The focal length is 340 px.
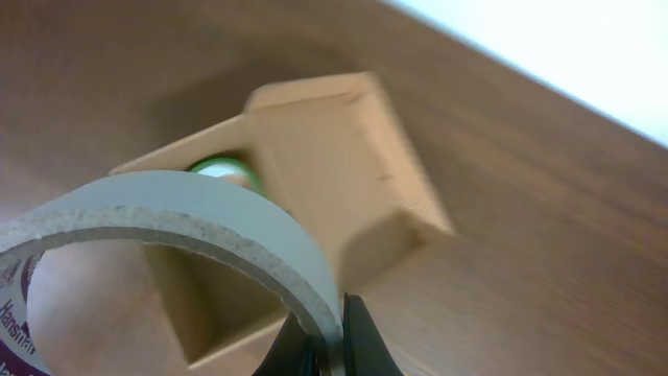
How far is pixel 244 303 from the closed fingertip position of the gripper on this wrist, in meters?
0.31

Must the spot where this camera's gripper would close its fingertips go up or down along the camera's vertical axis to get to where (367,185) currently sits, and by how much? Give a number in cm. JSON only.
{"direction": "up", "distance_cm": 3.7}

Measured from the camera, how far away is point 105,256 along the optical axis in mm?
387

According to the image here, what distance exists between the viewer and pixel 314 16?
445 millimetres

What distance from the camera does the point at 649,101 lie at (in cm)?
39.7

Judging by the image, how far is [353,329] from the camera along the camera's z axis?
72 mm

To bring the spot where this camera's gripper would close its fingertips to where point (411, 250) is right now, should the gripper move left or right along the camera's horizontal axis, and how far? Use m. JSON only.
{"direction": "right", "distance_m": 0.096}

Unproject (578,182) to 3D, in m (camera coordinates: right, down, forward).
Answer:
(0.315, -0.006, 0.426)

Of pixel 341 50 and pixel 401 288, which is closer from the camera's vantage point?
pixel 401 288

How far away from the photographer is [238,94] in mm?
423

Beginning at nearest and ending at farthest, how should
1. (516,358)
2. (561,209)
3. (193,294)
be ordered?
(193,294) → (516,358) → (561,209)

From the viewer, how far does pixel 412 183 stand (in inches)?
15.89

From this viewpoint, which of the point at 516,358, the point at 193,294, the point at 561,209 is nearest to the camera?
the point at 193,294

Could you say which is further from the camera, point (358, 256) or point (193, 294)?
point (358, 256)

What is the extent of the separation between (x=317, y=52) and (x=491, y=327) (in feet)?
1.30

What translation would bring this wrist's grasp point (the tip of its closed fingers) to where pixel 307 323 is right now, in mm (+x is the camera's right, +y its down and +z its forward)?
(-5, -6, -24)

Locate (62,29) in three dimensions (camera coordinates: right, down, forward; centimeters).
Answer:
(-34.1, -19.9, 42.5)

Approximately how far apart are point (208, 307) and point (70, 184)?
221 mm

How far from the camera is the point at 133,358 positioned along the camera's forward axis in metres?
0.37

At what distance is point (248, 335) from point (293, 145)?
0.705 feet

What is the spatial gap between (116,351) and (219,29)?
0.40 metres

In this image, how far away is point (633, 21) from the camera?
1.075 feet

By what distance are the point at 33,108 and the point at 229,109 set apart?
23.6cm

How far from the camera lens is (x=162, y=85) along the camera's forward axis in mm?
421

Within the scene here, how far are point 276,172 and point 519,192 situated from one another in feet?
0.99

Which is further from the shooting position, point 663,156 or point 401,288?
point 663,156

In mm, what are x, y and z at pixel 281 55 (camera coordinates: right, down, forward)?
(-64, -168, 434)
